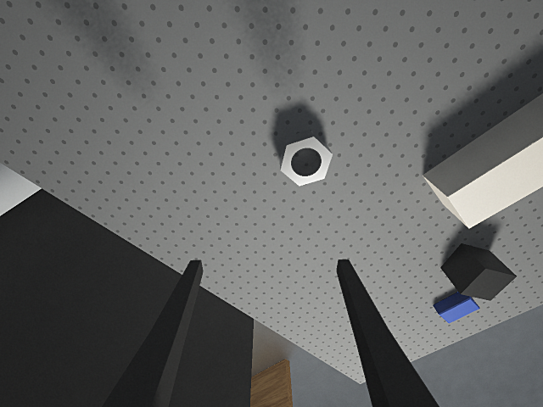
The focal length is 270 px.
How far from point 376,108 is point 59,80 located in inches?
8.13

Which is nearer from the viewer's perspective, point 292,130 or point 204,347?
point 292,130

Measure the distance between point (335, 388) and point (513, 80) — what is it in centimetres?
223.2

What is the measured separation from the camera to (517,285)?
0.278 metres

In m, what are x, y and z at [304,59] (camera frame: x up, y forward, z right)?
(0.089, 0.167, 0.020)

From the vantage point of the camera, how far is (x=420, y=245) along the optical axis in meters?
0.248

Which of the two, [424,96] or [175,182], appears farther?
[175,182]

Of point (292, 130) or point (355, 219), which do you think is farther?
point (355, 219)

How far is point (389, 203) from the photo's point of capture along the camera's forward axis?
223 millimetres

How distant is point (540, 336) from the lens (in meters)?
1.611

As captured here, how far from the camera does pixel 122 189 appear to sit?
0.212 m

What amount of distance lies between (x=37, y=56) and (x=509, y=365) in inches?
103.05

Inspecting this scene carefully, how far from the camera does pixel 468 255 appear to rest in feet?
0.777

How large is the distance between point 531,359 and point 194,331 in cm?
232.8

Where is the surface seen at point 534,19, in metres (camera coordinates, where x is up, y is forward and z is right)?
(0.109, 0.159, 0.154)

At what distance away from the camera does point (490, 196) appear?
0.181m

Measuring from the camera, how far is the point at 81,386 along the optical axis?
1.128 feet
